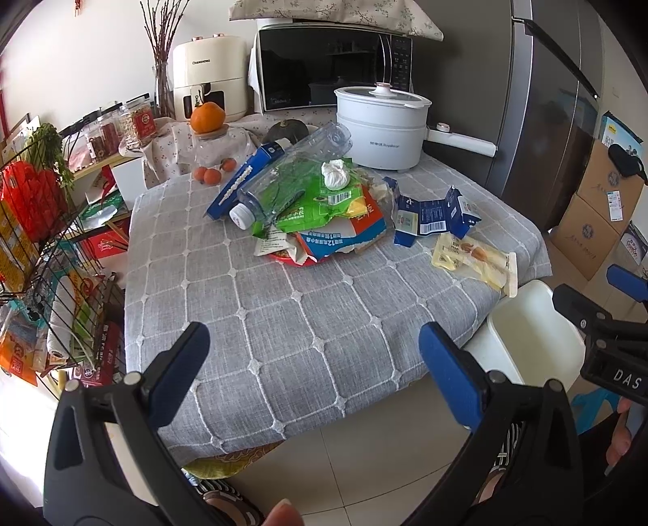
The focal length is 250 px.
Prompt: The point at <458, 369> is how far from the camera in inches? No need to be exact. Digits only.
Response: 3

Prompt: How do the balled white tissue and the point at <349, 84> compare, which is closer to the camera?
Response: balled white tissue

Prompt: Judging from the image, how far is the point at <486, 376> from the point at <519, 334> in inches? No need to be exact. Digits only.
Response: 17

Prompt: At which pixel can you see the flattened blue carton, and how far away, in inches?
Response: <433, 215>, 16 inches

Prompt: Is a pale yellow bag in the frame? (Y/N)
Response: Y

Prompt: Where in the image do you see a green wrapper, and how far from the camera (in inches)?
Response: <320, 206>, 12 inches

